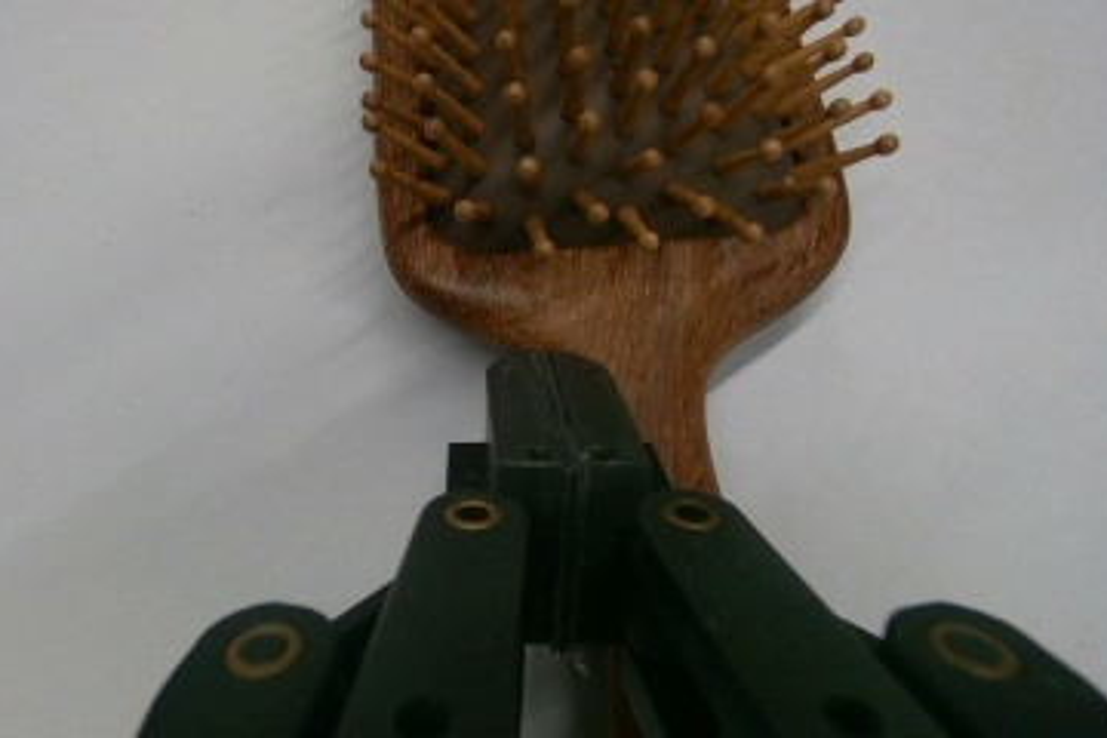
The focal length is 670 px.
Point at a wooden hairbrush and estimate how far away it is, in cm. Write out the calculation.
Location: (607, 167)
Opposite edges: (385, 246), (841, 246)
Span in the image = 841 - 385 = 456 px
Actual span: about 6.7 cm
Depth = focal length * actual span / span in the image = 670 * 6.7 / 456 = 9.8 cm
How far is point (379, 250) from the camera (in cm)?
13.0
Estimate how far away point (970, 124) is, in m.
0.137
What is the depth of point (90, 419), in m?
0.119
